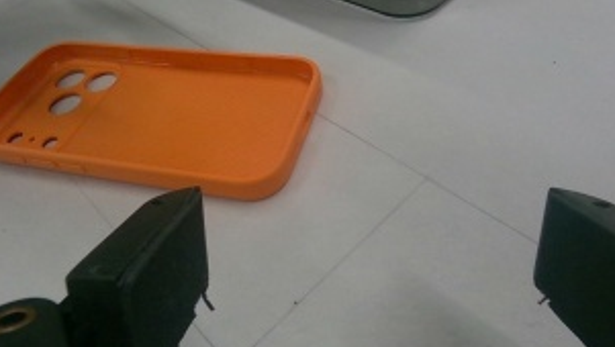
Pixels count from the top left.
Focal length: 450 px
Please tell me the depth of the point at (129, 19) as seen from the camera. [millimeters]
Approximately 276mm.
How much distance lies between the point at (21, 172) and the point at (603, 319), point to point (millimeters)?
Approximately 221mm.
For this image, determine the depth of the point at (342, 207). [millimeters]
Approximately 160mm.
